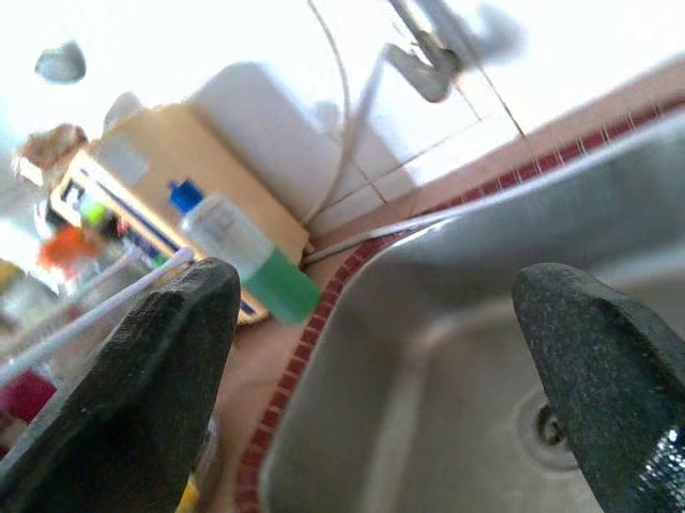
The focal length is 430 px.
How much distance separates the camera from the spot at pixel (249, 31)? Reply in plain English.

The depth at the spot at pixel (249, 31) is 18.7 inches.

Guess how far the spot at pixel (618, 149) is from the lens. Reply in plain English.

The estimated depth of the spot at pixel (618, 149) from the camera is 13.0 inches.

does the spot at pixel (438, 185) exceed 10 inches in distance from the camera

yes

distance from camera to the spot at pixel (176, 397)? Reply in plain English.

From where the picture was taken, the spot at pixel (176, 397) is about 2.7 inches away.

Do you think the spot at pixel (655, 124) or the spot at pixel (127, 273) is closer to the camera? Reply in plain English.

Between the spot at pixel (655, 124) and the spot at pixel (127, 273), the one more in the foreground is the spot at pixel (655, 124).

